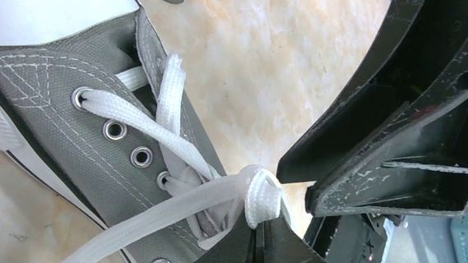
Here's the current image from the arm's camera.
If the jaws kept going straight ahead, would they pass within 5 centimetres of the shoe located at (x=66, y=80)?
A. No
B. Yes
A
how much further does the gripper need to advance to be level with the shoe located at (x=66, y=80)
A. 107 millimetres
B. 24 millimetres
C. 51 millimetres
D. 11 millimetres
B
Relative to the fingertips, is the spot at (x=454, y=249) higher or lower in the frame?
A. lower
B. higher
A
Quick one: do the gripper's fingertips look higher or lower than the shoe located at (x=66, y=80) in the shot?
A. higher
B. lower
B
